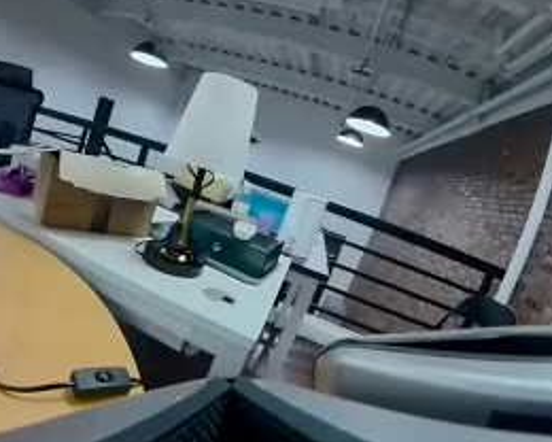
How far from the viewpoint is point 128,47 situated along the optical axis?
5.037 metres

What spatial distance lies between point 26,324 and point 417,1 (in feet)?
11.331

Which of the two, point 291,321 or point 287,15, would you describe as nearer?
point 291,321

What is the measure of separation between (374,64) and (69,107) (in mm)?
4480

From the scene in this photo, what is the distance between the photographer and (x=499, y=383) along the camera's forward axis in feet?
0.234

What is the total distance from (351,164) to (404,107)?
1250 mm

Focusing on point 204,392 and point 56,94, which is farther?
point 56,94

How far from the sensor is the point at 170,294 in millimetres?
502

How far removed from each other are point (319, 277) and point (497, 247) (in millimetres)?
2205

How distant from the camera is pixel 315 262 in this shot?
1.192m

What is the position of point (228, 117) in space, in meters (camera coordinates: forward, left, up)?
(0.550, 0.082, 0.184)

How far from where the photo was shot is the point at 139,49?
3.611m

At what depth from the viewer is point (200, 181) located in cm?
60.8

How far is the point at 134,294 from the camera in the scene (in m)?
0.490

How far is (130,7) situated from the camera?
392.1 centimetres

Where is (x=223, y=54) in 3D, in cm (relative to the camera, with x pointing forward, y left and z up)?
(512.2, 83.6, 289.5)

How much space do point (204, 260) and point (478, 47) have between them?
3544 mm

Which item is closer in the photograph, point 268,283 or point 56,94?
point 268,283

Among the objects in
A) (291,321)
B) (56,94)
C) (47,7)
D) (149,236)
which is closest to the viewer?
(149,236)

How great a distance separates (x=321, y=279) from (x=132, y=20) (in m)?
6.018

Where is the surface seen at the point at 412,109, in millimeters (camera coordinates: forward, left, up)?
(4857, -2196, 1748)

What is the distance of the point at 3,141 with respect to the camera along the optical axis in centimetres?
175.2

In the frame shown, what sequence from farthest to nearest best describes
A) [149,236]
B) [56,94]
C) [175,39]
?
[175,39], [56,94], [149,236]
